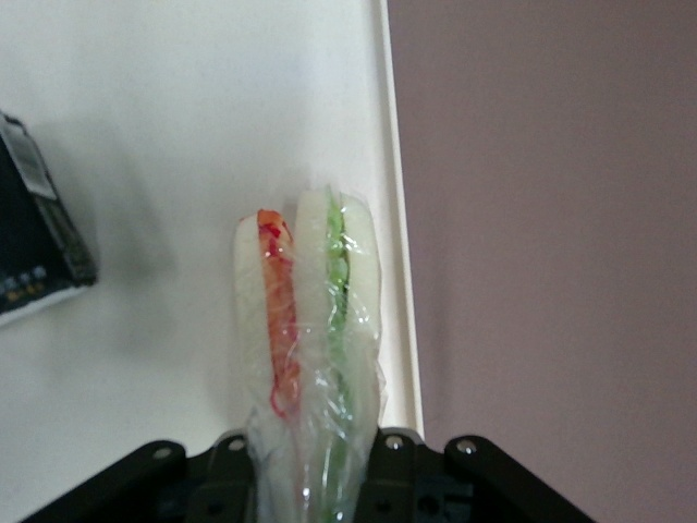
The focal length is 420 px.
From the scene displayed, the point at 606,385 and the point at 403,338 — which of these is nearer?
the point at 403,338

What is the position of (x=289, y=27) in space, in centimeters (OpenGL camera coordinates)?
(-3.0, 11.0, -19.5)

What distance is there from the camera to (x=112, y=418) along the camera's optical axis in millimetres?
179

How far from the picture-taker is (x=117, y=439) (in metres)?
0.180

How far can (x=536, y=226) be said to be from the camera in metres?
0.219

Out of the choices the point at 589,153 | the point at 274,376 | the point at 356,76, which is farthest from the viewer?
the point at 589,153

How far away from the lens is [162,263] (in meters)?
0.184

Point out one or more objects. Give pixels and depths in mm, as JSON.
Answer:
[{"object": "sandwich", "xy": [310, 349], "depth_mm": 132}, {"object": "cream tray", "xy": [196, 131], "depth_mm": 187}]

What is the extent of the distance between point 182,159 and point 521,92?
172 mm

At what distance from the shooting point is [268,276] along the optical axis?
0.147 meters

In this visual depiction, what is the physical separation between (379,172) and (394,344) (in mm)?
83

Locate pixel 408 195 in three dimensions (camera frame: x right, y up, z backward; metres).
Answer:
(0.027, 0.033, -0.206)

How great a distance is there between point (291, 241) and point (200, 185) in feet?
0.194

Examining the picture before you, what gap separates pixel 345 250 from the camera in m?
0.159

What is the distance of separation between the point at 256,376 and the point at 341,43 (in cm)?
15.8

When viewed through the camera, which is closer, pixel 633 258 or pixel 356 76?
pixel 356 76

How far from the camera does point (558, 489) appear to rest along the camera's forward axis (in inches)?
8.72

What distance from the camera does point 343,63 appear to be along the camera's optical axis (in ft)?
0.653
